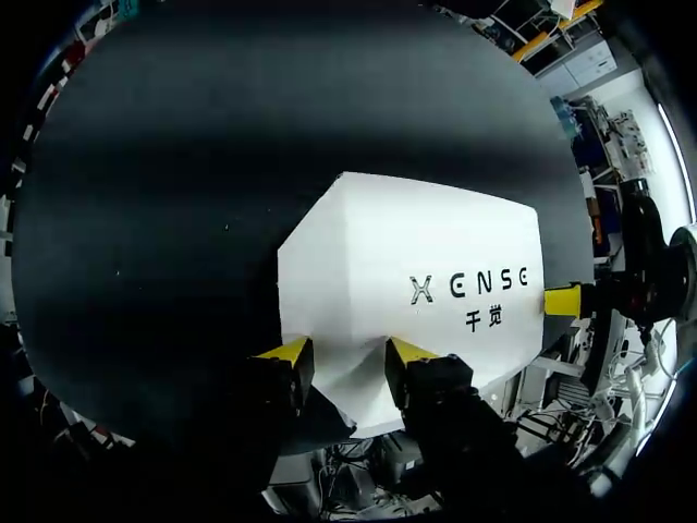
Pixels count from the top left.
point (394,209) depth (from camera):
11.4 centimeters.
point (439,121) distance from lens:
19.1 centimeters.
estimated 3D distance, point (394,356) to point (439,121):
21.6 centimeters.
camera-to-point (415,276) distance:
11.3 centimeters.
farthest of point (394,356) and point (370,168):
Point (370,168).
distance camera to point (378,184):
11.3 centimeters.
